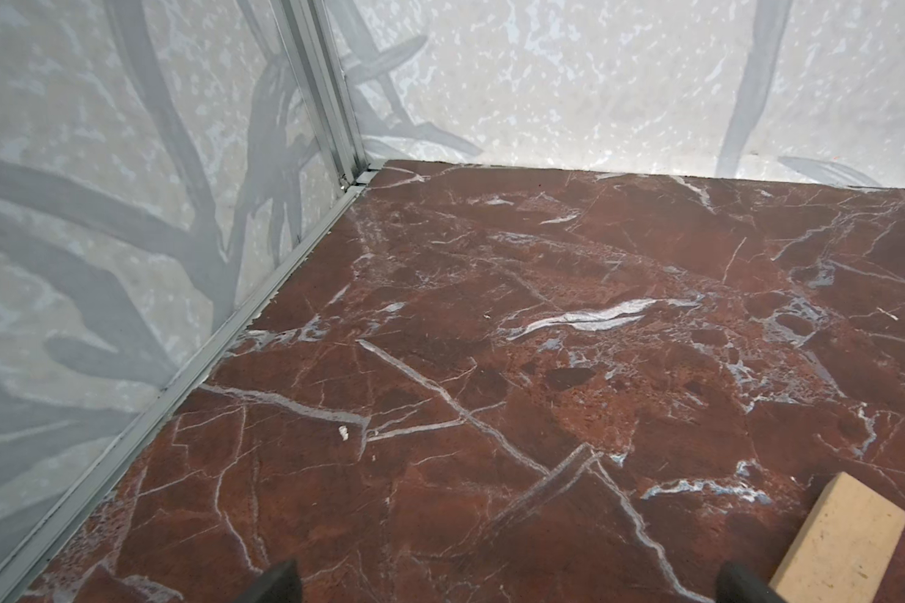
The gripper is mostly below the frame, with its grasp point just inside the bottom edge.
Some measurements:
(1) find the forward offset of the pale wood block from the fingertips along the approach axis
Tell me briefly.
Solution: 38 mm from the fingertips.
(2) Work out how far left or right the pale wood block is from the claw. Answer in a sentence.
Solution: It comes to 118 mm right.
